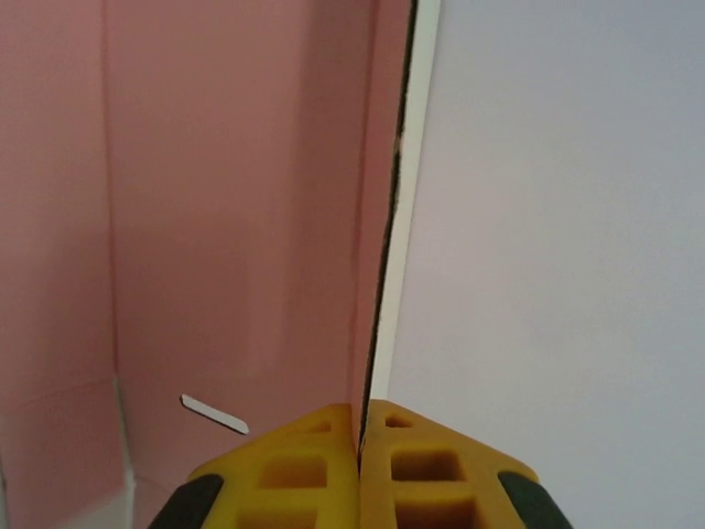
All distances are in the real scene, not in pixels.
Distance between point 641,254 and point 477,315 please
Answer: 13.8 cm
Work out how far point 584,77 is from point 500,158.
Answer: 8.9 cm
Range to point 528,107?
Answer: 36.8 cm
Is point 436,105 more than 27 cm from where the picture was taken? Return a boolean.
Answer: True
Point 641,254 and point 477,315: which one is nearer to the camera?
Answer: Point 641,254
